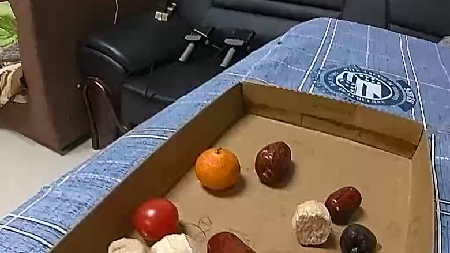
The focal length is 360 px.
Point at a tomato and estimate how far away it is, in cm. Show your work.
Position in the image: (157, 218)
Edges: (134, 229), (177, 209)
Apparent size = √((177 − 134)² + (229 − 209)²) = 47 px
True size ≈ 3.2 cm
Depth = focal length × true size / apparent size = 360 × 3.2 / 47 = 24.5 cm
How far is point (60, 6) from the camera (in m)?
1.310
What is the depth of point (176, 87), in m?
1.272
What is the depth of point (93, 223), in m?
0.223
